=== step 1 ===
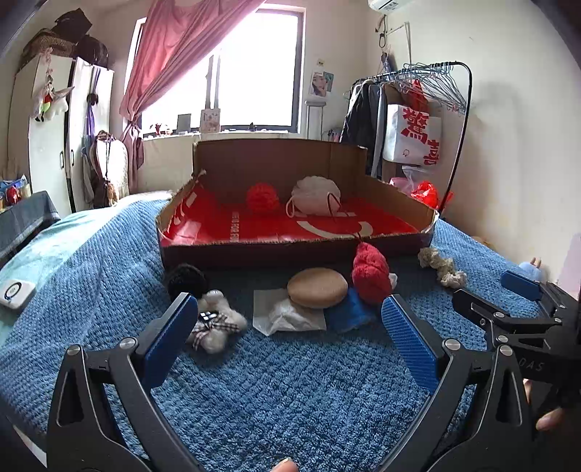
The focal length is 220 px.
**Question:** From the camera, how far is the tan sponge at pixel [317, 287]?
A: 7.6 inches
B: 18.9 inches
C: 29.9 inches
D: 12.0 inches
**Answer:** A: 7.6 inches

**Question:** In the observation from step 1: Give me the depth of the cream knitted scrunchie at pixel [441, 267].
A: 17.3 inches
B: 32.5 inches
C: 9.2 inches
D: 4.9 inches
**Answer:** C: 9.2 inches

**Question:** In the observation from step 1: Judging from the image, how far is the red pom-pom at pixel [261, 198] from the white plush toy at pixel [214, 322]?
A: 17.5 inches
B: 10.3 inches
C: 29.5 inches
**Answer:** B: 10.3 inches

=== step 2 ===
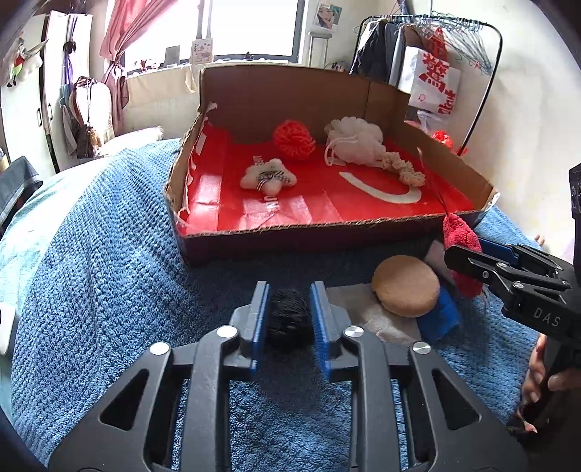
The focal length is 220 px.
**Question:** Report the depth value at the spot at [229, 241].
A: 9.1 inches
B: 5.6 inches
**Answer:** B: 5.6 inches

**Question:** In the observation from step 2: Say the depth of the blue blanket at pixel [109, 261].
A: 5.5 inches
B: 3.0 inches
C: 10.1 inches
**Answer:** A: 5.5 inches

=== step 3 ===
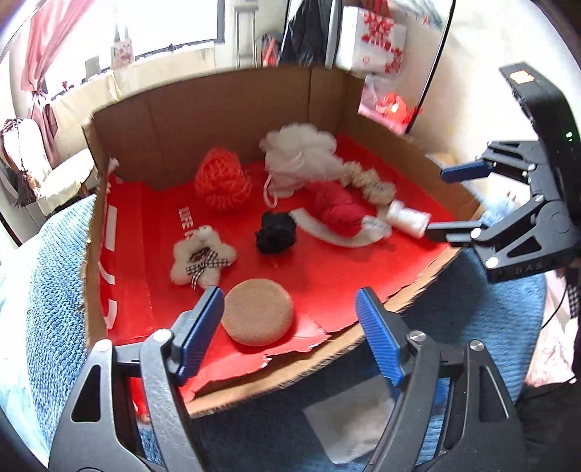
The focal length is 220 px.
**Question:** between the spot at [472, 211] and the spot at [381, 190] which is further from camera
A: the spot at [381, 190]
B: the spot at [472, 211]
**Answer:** A: the spot at [381, 190]

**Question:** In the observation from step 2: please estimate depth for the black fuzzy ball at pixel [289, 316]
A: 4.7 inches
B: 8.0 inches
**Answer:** A: 4.7 inches

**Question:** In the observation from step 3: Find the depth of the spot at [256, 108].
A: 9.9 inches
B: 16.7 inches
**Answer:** A: 9.9 inches

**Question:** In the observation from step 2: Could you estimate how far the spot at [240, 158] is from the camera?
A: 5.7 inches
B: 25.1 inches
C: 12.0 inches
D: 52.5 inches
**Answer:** C: 12.0 inches

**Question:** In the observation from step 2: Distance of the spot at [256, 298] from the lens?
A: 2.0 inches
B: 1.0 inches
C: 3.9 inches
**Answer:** C: 3.9 inches

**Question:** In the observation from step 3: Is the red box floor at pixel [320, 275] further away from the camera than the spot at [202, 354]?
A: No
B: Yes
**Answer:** B: Yes

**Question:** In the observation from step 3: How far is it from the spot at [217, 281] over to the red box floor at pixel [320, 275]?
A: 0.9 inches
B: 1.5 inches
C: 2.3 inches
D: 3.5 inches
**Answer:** D: 3.5 inches

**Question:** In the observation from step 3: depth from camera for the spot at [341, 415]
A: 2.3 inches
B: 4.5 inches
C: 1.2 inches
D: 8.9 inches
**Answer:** B: 4.5 inches

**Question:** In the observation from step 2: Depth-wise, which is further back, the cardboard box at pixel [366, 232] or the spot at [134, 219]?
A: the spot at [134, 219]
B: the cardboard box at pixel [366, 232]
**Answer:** A: the spot at [134, 219]

